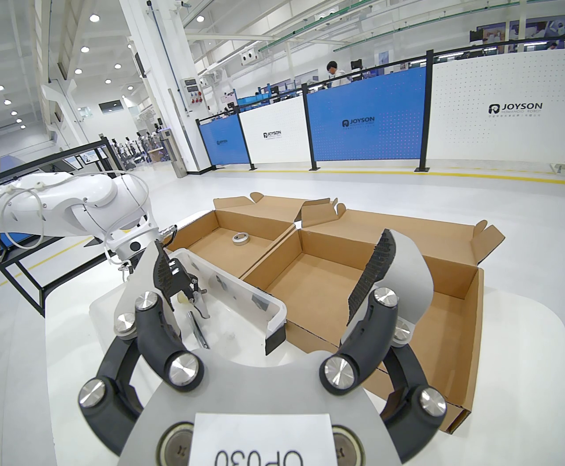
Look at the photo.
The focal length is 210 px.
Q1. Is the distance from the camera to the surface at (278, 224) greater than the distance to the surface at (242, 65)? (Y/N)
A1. N

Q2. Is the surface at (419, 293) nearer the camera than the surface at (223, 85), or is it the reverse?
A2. The surface at (419, 293)

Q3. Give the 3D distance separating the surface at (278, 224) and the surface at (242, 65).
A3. 20.8 feet

